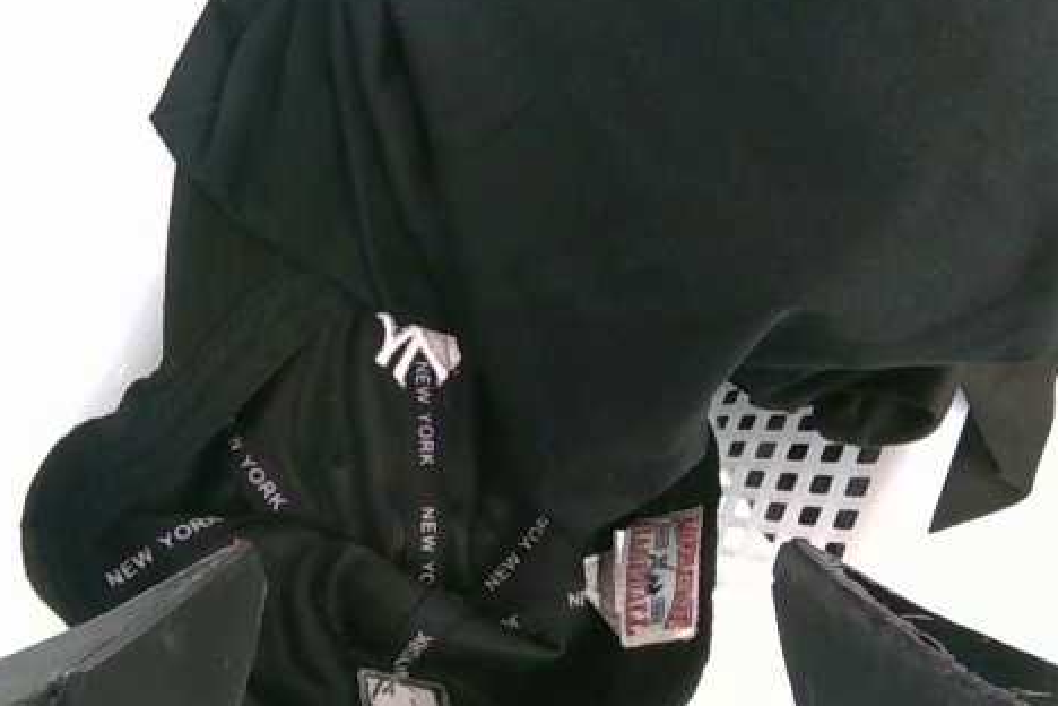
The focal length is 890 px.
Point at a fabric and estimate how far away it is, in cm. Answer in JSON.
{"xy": [308, 426], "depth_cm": 29.0}
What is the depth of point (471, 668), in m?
0.282
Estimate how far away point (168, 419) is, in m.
0.260
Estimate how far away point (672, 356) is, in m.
0.231
